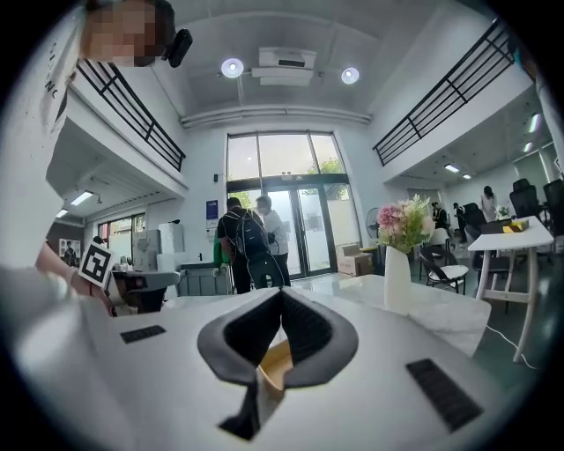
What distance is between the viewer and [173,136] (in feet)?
8.268

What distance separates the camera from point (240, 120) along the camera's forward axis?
324.7 cm

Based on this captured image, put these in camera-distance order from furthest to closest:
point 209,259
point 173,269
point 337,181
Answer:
point 337,181
point 209,259
point 173,269

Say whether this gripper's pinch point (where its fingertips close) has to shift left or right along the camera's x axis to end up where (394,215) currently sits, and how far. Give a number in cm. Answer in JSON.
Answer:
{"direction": "right", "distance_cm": 26.9}

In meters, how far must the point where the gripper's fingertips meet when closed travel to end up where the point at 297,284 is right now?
2.929

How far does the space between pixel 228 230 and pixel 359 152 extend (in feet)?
14.054

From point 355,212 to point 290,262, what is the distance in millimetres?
2250

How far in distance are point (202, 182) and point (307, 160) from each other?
9.492 ft

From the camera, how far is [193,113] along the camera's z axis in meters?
2.755

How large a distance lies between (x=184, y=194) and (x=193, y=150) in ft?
4.442

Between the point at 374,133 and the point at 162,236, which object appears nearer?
the point at 162,236

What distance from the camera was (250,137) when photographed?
355.2 centimetres

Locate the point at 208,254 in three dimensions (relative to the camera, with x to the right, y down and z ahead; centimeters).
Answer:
(-161.3, 68.2, 270.1)

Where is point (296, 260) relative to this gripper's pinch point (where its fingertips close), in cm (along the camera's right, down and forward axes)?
(36.9, 83.4, 301.5)

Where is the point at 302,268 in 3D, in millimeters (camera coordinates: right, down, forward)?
(511, 1079, 3090)

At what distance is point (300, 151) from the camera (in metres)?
3.663

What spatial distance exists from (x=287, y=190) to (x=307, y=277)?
2243 mm

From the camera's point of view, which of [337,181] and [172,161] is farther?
[337,181]

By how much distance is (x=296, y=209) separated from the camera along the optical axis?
10.917 ft

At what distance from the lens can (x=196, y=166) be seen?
9.750ft

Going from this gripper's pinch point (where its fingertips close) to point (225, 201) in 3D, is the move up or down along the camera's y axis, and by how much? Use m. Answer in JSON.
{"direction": "up", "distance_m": 0.573}

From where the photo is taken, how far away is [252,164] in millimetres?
3416

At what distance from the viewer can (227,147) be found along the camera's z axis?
11.137ft

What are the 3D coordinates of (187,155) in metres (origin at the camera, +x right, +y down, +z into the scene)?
(-2.591, -1.872, 2.997)

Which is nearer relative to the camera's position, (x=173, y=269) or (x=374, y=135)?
(x=173, y=269)

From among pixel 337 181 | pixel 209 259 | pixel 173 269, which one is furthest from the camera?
pixel 337 181

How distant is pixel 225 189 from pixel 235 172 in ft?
2.088
